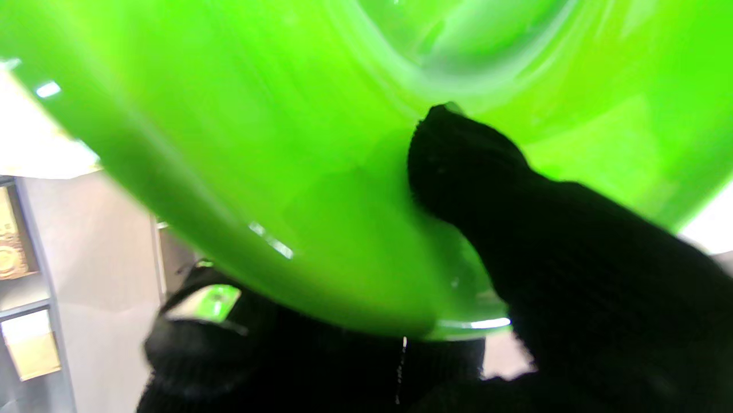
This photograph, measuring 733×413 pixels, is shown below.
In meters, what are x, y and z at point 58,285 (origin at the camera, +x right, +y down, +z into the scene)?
(-0.517, 0.142, 0.542)

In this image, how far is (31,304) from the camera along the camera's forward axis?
0.54m

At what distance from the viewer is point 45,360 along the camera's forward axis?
0.53m

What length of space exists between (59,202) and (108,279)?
161mm

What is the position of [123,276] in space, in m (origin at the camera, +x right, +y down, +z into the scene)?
(-0.387, 0.121, 0.524)

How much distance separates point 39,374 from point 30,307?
4.59 inches

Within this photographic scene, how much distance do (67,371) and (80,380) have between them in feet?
0.10

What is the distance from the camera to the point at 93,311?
0.53 metres

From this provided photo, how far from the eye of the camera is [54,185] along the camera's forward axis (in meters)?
0.54

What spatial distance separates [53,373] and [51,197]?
305 millimetres

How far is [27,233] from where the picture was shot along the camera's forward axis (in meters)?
0.54

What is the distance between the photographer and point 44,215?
0.54 meters

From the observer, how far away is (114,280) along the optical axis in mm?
527

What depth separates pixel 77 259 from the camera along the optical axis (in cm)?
53.9

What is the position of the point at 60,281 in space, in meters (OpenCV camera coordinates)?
(-0.514, 0.135, 0.542)

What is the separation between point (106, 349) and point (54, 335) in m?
0.11

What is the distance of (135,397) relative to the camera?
499 mm
